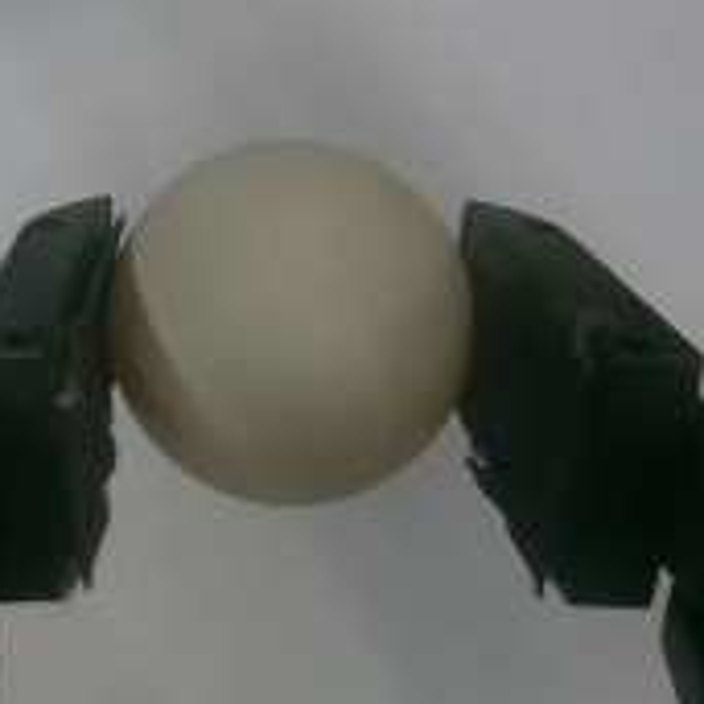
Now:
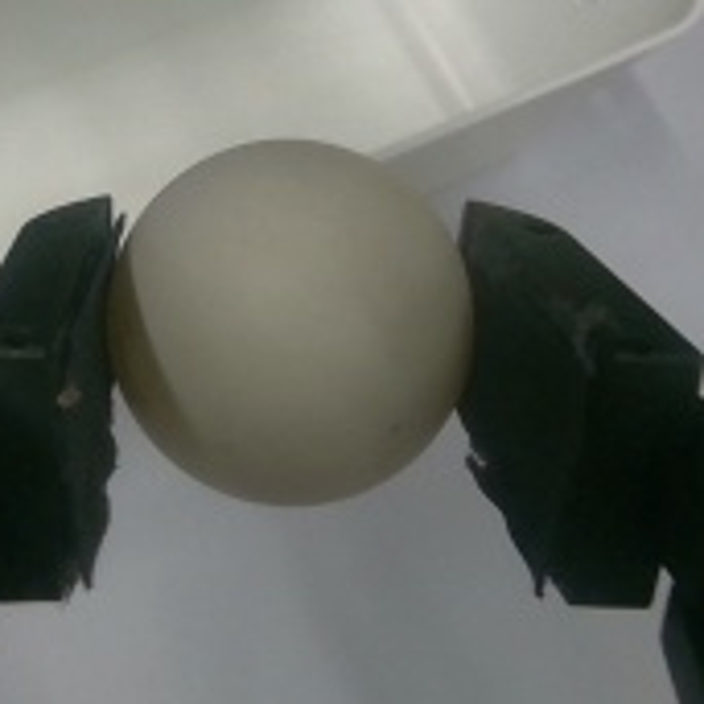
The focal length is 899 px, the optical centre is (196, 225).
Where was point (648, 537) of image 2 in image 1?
on the gripper
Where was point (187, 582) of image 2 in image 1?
out of view
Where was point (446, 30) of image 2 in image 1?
out of view
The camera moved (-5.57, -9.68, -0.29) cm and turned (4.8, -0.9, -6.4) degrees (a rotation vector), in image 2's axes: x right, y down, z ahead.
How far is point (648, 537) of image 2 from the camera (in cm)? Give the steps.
Same point in image 1: it moves with the camera, so can't triangulate
Depth by eye ≈ 7.8 cm
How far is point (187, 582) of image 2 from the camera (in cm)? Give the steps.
Same point in image 1: out of view, so can't triangulate
Depth by eye ≈ 26.3 cm
